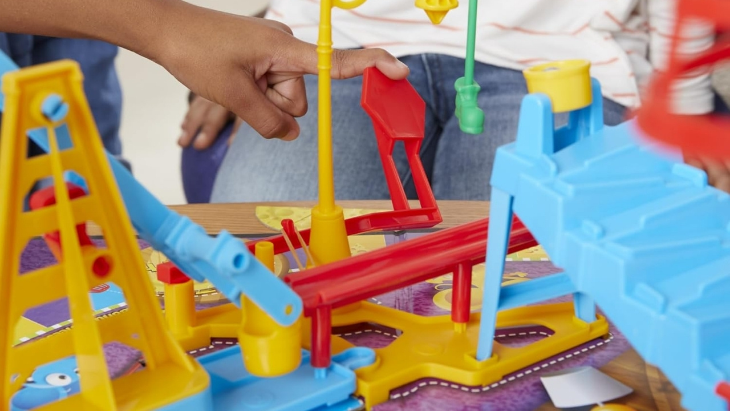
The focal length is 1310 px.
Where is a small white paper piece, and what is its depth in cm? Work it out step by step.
Pixel: (582, 387)
Edges: (542, 384), (632, 390)
Size in the image = sqrt((632 - 542)^2 + (390 - 384)^2) = 90 px
Actual size ≈ 4.6 cm
Distance = focal length * actual size / size in the image = 1310 * 4.6 / 90 = 67.0 cm
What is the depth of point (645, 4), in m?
1.125
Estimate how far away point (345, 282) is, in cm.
66.0
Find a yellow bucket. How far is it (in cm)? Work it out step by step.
Pixel: (562, 83)
Edges: (523, 74), (591, 91)
Size in the image = sqrt((591 - 523)^2 + (91 - 74)^2) = 70 px
Actual size ≈ 3.4 cm
Distance = focal length * actual size / size in the image = 1310 * 3.4 / 70 = 63.6 cm
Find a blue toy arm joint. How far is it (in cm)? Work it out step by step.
Pixel: (206, 252)
Edges: (108, 158), (297, 317)
Size in the image = sqrt((297 - 108)^2 + (317 - 158)^2) = 247 px
Actual size ≈ 11.6 cm
Distance = focal length * actual size / size in the image = 1310 * 11.6 / 247 = 61.5 cm
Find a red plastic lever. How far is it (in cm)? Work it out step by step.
Pixel: (390, 129)
Edges: (373, 229), (408, 82)
Size in the image = sqrt((408 - 373)^2 + (229 - 82)^2) = 151 px
Actual size ≈ 9.3 cm
Distance = focal length * actual size / size in the image = 1310 * 9.3 / 151 = 80.7 cm
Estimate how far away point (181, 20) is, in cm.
84.7
